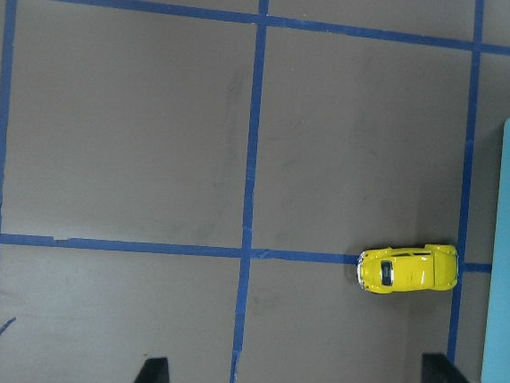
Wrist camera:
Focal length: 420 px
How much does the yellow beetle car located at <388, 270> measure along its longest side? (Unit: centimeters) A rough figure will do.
Around 10 centimeters, longest side.
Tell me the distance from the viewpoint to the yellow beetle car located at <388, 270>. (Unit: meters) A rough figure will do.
The depth is 0.42 meters.
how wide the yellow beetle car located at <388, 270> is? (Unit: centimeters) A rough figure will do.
That'd be about 4 centimeters.
